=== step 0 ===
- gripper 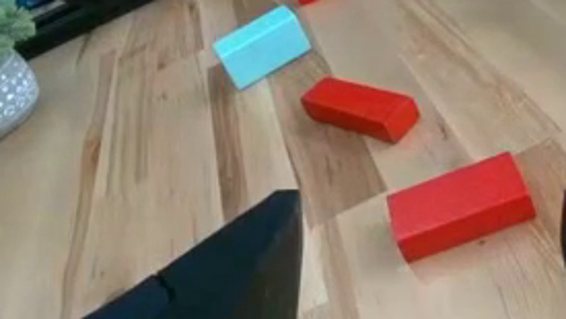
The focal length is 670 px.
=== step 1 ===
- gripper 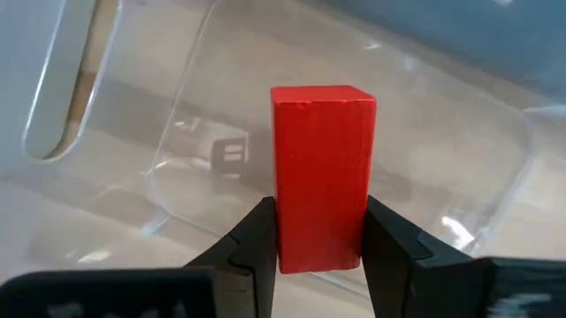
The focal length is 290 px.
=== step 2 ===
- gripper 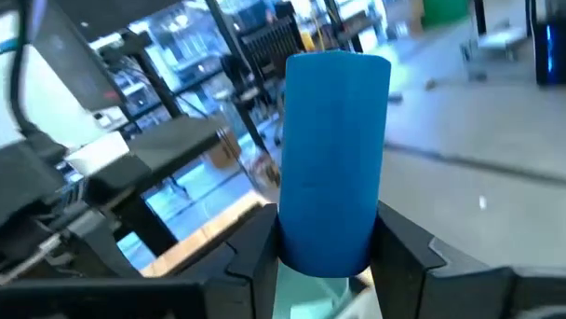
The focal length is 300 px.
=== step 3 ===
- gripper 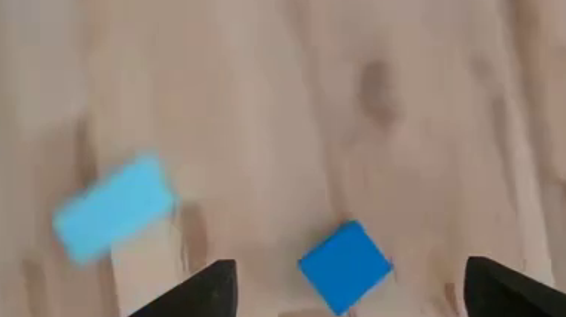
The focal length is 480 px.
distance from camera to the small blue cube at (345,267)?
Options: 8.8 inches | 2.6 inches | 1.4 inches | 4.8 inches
8.8 inches
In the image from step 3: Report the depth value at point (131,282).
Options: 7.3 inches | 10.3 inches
10.3 inches
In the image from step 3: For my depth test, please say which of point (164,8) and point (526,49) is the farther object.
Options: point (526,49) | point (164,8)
point (164,8)
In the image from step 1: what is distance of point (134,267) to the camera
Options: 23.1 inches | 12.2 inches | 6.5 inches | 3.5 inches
6.5 inches
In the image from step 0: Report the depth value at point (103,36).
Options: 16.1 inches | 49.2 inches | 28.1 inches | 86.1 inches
28.1 inches
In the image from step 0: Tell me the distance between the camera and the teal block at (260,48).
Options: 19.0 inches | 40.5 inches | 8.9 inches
19.0 inches
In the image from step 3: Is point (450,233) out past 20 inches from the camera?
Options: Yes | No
No
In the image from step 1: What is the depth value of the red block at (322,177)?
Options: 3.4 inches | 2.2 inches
3.4 inches
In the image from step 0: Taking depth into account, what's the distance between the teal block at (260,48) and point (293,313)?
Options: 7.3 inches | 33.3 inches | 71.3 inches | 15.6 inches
15.6 inches
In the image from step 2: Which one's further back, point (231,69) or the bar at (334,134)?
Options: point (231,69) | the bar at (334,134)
point (231,69)
